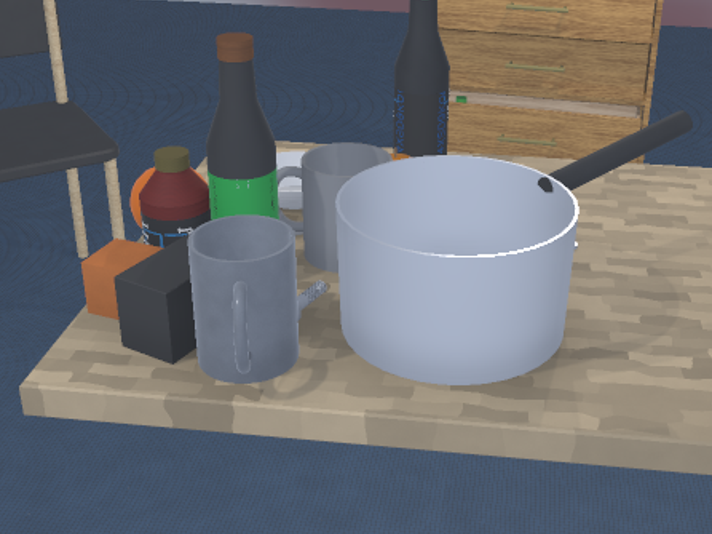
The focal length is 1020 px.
- Range to the pot at pixel (466, 296) in inches?
- Close to 30.0in.
- Report the depth value at the bottle at pixel (422, 77). Use inches.
- Somewhere near 41.8in.
- Depth estimate for the spot at (471, 462), please. Use inches.
- It's 83.5in away.
- Which one is deeper in the image, the mug at pixel (245, 298) or the spot at (466, 234)?
- It's the spot at (466, 234).
- Please report the distance between the lens and the spot at (514, 146). Use inches.
- Its depth is about 102.8in.
- Any idea how far the pot at pixel (466, 296) is from the mug at pixel (245, 298) in inches?
- About 6.5in apart.
- Let me know the depth of the spot at (618, 122). Use inches.
- 98.7in or so.
- Find the distance between the spot at (618, 122) and the bottle at pixel (422, 77). Use inches.
- Just about 61.8in.
